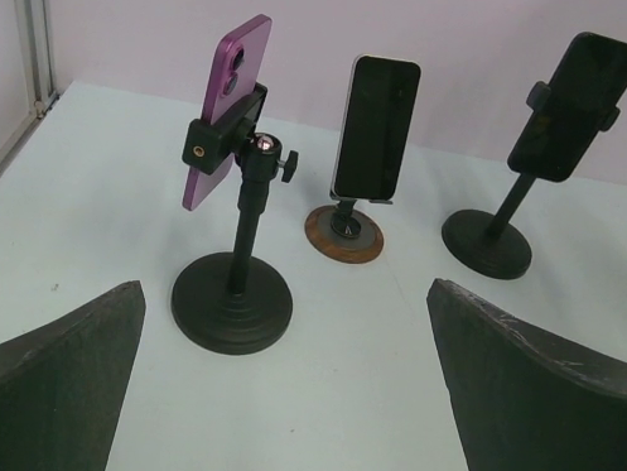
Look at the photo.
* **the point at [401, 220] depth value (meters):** 0.624
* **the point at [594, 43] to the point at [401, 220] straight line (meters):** 0.273
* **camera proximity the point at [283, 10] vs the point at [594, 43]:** point at [594, 43]
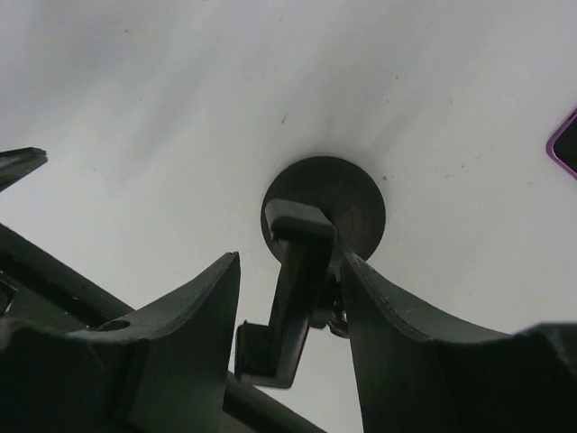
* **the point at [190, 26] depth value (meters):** 0.294
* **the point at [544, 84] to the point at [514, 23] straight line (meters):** 0.058
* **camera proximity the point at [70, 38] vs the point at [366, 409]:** point at [366, 409]
